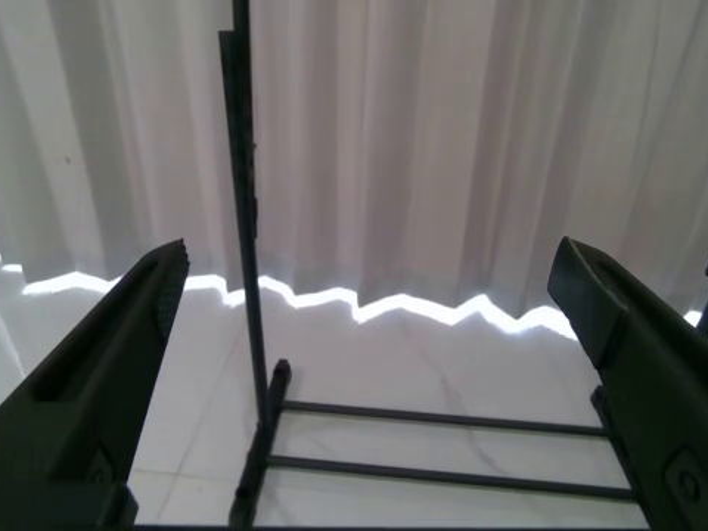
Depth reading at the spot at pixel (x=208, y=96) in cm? Depth: 112.4 centimetres.
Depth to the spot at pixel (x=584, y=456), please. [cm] Estimated at 96.4 centimetres.
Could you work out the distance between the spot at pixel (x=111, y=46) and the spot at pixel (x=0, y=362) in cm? approx 77.8 centimetres
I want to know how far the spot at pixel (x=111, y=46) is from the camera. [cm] 108.8 centimetres, roughly.
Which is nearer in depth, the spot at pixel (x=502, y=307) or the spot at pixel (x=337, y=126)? The spot at pixel (x=337, y=126) is nearer the lens.
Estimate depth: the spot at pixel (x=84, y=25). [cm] It's roughly 105.8 centimetres from the lens.
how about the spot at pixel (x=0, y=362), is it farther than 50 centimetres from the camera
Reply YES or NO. YES
